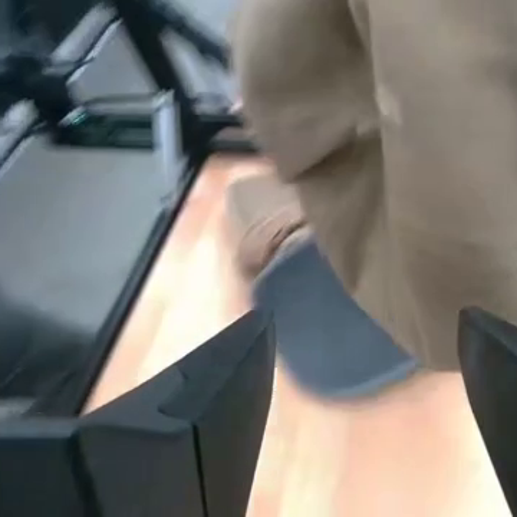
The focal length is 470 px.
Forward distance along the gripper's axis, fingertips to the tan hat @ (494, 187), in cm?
2.6 centimetres
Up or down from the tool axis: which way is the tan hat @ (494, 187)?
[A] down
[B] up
B
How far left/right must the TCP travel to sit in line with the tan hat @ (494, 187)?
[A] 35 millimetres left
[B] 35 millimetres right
B
